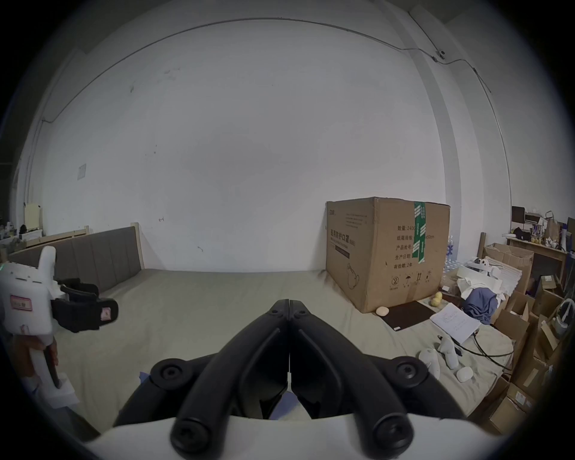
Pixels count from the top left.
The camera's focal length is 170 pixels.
- Could you estimate how far point (300,129) is from the camera (inches)? A rough figure will do. Leave out the unit.
= 44
- Who's closer to the camera, point (289,92) or point (415,263)?
= point (415,263)
- Kindly provide the distance between point (390,190) and point (379,117). I need it in inches. A rough figure will do. Leave out the unit.
= 26
- Estimate the camera's range to point (379,117). I need it in inches. A rough figure will do. Leave out the unit.
= 45
- Say the depth of point (227,249). I need it in inches. A rough figure will do. Leave out the unit.
= 46
- How far is point (289,92) located from point (415,263) (inches)? A rough figure will do. Leave out the unit.
= 57
- Tell me if point (390,190) is nearer to the camera than 30 in.
= no
